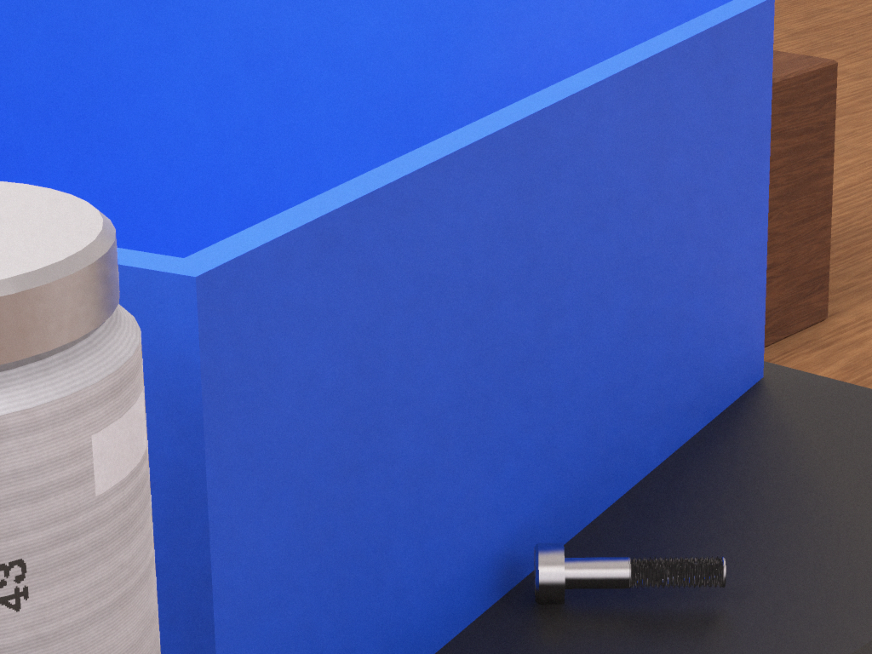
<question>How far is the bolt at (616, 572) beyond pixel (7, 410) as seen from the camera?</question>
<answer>21.1cm.</answer>
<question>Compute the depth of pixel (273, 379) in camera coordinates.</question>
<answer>47.3cm.</answer>
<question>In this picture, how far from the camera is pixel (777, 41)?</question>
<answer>480.1cm.</answer>
